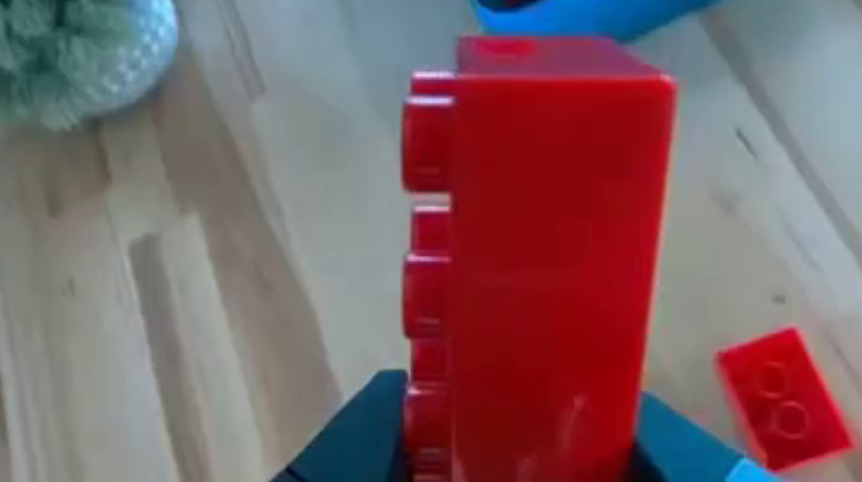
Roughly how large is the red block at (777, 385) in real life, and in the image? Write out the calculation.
Physical size ~ 4.6 cm
Endpoints: (758, 338), (808, 460)
Apparent size = sqrt((808 - 758)**2 + (460 - 338)**2) = 132 px
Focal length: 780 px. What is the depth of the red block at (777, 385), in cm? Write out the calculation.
Depth = focal length * physical size / apparent size = 780 * 4.6 / 132 = 27.2 cm
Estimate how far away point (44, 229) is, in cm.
43.2
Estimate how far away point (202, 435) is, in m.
0.365
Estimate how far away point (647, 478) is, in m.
0.074
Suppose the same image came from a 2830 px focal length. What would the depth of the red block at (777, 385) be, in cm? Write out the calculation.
Depth = focal length * physical size / apparent size = 2830 * 4.6 / 132 = 98.6 cm
